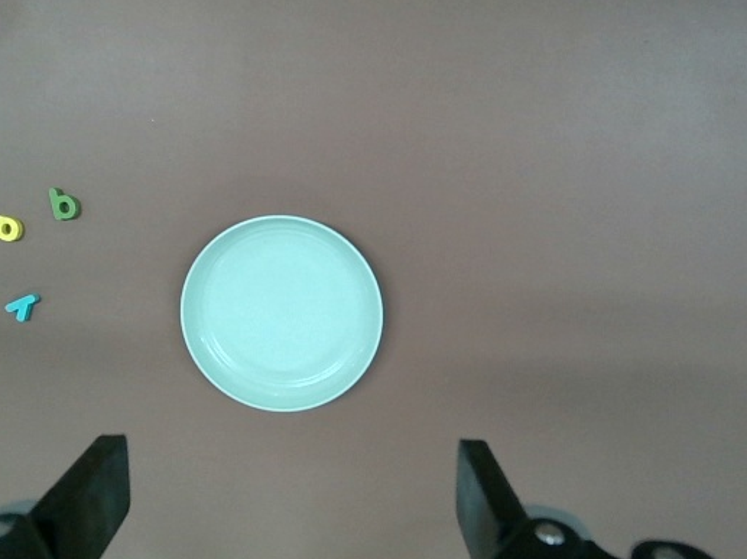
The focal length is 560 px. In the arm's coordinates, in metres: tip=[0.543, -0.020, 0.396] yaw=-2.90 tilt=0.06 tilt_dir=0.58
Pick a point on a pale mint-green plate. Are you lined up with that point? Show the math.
Pale mint-green plate: at (281, 304)
Spot straight below the gripper: (342, 255)
Offset right in the image ~ -0.062 m
Offset up in the image ~ -0.052 m
Image right, in the arm's axes = (cos(yaw), sin(yaw)) = (cos(-2.90), sin(-2.90)) = (-0.971, -0.239)
Image up, in the arm's axes = (-sin(yaw), cos(yaw)) = (0.239, -0.971)
Move = offset right * image right + offset up * image up = -0.062 * (-0.971, -0.239) + (-0.052) * (0.239, -0.971) = (0.048, 0.065) m
Target = tip + move = (0.543, -0.020) + (0.048, 0.065) = (0.591, 0.045) m
Distance to move = sqrt(0.048**2 + 0.065**2) = 0.081 m
Lined up (within 0.02 m)? 0.081 >= 0.02, so no
